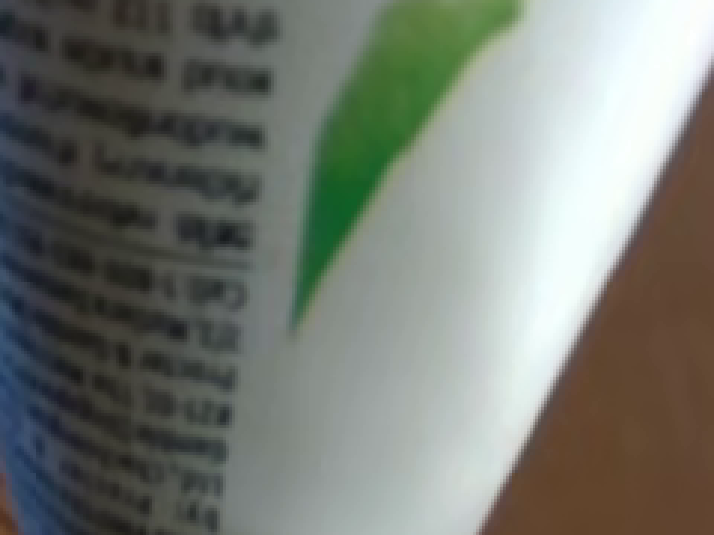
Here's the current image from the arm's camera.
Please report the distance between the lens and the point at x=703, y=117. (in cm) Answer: 20.5 cm
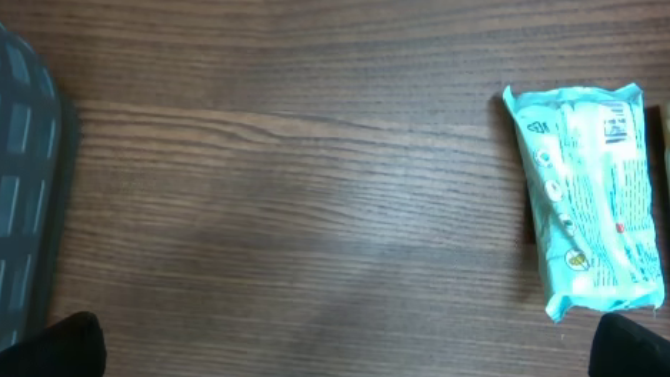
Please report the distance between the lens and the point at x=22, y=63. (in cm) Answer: 20.3 cm
